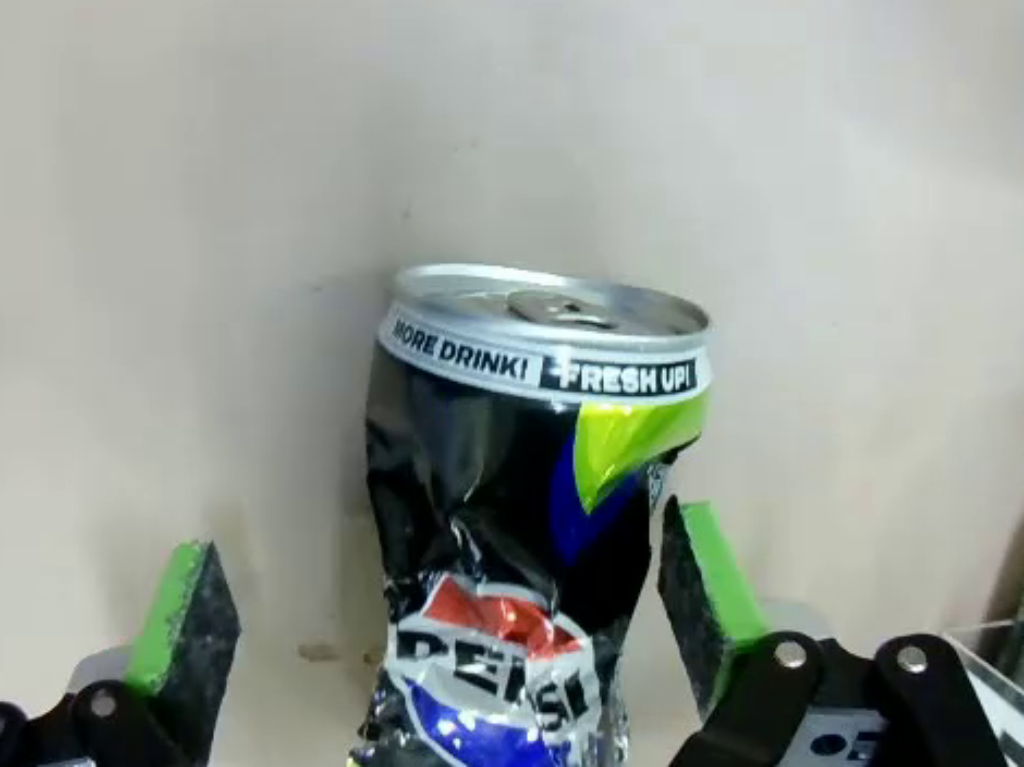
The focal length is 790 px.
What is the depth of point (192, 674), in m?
0.112
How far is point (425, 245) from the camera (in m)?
0.154
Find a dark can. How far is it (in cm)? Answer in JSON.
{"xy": [532, 521], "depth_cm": 11.1}
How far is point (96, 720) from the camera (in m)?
0.089
